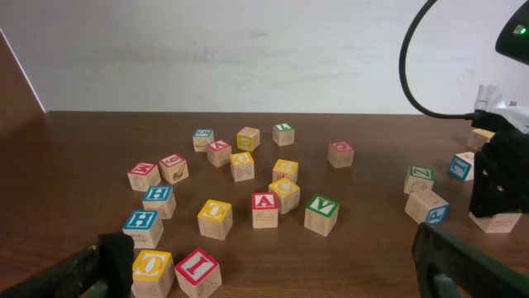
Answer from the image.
In the pointing direction, the distance still to close between the jaws and the cube at pixel (x=322, y=207) is 178mm.
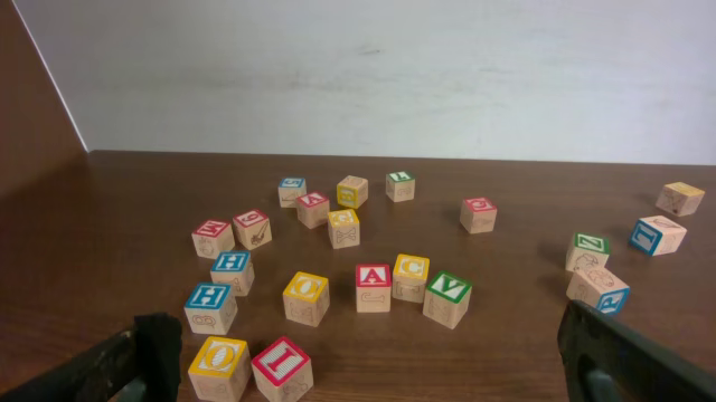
In the pointing direction, the distance still to close between the jaws and the yellow corner block at pixel (x=219, y=353) is 110mm.
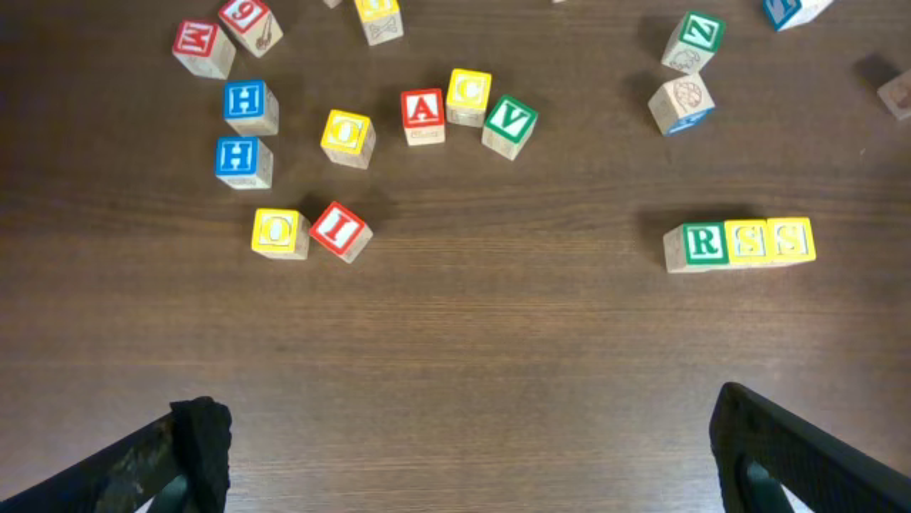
In the pointing direction, the distance still to close between the jaws and the yellow corner block at pixel (x=470, y=84) is 297mm.
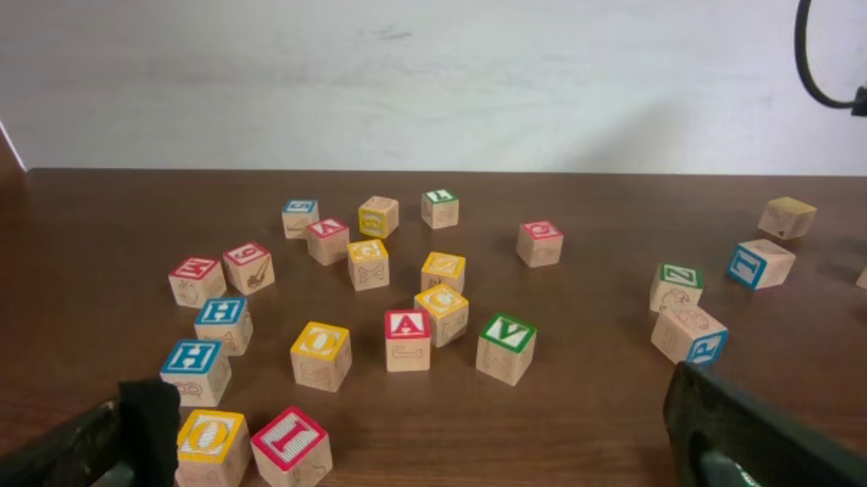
In the pointing direction, the distance still to close between the jaws and the cube at pixel (x=508, y=336) is 176mm.
